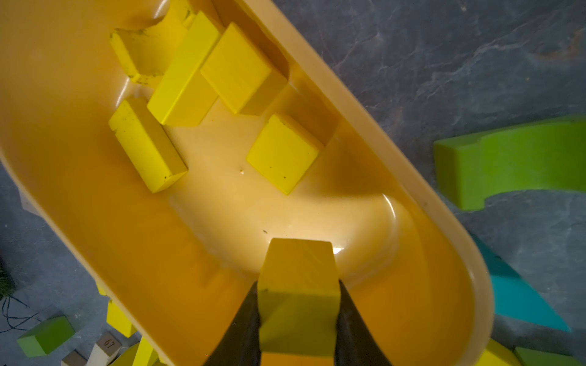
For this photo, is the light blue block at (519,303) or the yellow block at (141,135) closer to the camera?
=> The light blue block is closer to the camera.
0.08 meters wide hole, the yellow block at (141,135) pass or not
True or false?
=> True.
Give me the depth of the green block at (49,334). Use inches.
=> I'd say 10.5 inches.
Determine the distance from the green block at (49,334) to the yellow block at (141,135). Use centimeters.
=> Close to 32.5 centimeters.
